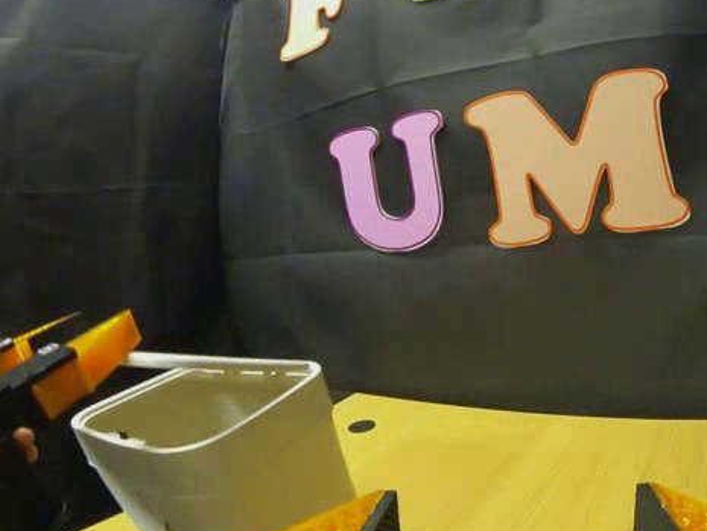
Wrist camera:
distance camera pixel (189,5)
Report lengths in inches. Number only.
54.2
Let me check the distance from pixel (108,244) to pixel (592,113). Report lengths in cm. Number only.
111.3
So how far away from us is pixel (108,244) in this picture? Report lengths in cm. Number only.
115.7
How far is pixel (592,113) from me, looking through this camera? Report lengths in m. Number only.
0.720
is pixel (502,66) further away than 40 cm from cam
Yes
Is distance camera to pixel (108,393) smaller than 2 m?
Yes
